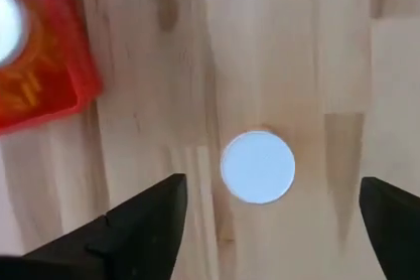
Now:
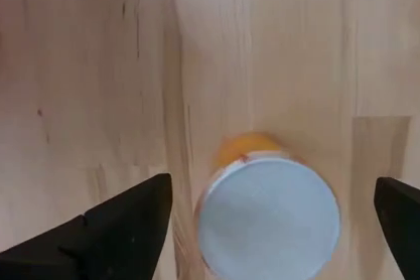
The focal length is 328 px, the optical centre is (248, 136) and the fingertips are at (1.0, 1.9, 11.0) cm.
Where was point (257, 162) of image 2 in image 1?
[249, 134]
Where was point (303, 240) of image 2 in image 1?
[276, 174]
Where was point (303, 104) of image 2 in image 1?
[291, 105]
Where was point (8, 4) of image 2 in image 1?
[119, 57]
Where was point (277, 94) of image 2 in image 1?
[274, 99]
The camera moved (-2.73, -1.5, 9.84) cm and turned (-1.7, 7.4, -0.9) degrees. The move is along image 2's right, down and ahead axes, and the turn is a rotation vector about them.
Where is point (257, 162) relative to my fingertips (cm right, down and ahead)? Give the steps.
In image 1: (249, 134)
Lens distortion: small
Without the rotation = (249, 134) rotated by (1.7, -7.4, 0.9) degrees = (207, 124)
Disparity in x = 207 - 257 = -50 px
Pixels from centre = 207 - 248 = -41 px
Depth = (focal length * move right - pixels from centre * move ahead) / disparity = (328 * (-2.73) - (-41) * 9.84) / (-50) = (-895.44 - (-403.44)) / (-50) = -492 / (-50) = 9.8 cm
Right of the camera = (x - centre x) * depth / focal length = (257 - 248) * 9.8 / 328 = 0.3 cm
Down from the camera = (y - centre y) * depth / focal length = (162 - 136) * 9.8 / 328 = 0.8 cm
From the fingertips = (right, down, depth) - fingertips = (0.3, 0.8, 9.8) - (1.0, 1.9, 11.0) = (-0.7, -1.1, -1.2) cm
Would the fingertips close on that exact spot? maybe
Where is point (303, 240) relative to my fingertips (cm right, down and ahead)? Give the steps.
In image 1: (276, 174)
Lens distortion: small
Without the rotation = (276, 174) rotated by (1.7, -7.4, 0.9) degrees = (233, 164)
Disparity in y = 164 - 240 = -76 px
Pixels from centre = 164 - 136 = 28 px
Depth = (focal length * move down - pixels from centre * move ahead) / disparity = (328 * (-1.5) - 28 * 9.84) / (-76) = (-492 - 275.52) / (-76) = -767.52 / (-76) = 10.1 cm
Right of the camera = (x - centre x) * depth / focal length = (303 - 248) * 10.1 / 328 = 1.7 cm
Down from the camera = (y - centre y) * depth / focal length = (240 - 136) * 10.1 / 328 = 3.2 cm
From the fingertips = (right, down, depth) - fingertips = (1.7, 3.2, 10.1) - (1.0, 1.9, 11.0) = (0.7, 1.3, -0.9) cm
Would the fingertips close on that exact spot? yes
